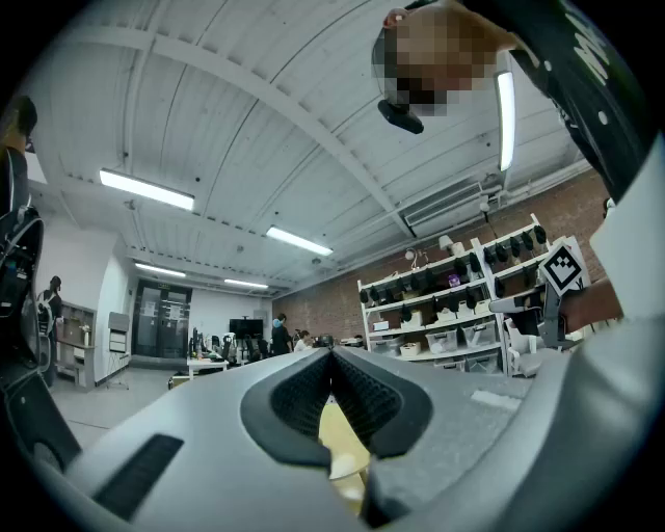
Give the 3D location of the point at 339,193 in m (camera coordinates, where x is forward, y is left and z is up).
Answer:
(2.099, -0.118, 1.063)

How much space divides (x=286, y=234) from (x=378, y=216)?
1.60m

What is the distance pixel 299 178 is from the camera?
1.78 m

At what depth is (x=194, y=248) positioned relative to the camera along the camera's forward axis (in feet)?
9.26

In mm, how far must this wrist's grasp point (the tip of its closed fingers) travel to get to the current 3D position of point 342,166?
2040

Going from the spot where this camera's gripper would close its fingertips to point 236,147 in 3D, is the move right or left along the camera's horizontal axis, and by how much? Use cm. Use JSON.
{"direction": "left", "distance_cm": 99.5}

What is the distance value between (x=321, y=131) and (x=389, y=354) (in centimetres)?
307.9

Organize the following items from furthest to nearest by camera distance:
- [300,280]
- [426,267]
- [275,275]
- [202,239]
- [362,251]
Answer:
[300,280] > [275,275] > [362,251] > [202,239] > [426,267]

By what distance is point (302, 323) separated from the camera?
480.1 cm

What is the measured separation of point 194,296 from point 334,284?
15.080 ft

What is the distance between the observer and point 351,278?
3.96 metres

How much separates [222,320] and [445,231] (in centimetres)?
662.3

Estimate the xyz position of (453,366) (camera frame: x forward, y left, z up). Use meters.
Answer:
(1.585, -1.649, -1.318)

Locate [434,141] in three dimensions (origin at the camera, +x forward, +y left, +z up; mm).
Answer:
(1339, -1219, 1491)

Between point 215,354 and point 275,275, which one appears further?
point 275,275

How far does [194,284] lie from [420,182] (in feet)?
20.77

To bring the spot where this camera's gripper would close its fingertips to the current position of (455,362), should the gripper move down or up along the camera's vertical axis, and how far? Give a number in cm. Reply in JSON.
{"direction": "down", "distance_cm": 121.0}

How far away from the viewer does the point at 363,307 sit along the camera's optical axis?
2796mm

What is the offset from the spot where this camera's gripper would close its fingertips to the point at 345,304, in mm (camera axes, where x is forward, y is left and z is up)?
(3790, -361, -872)

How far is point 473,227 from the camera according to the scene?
89.95 inches

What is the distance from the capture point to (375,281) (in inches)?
137.33

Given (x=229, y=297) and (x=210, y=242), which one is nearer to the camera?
(x=210, y=242)

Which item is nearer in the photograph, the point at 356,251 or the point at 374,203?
the point at 374,203

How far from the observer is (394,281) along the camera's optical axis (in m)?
2.53

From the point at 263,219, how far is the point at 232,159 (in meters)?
1.12

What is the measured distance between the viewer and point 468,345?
160.0 cm

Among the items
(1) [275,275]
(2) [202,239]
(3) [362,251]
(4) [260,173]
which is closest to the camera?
(4) [260,173]
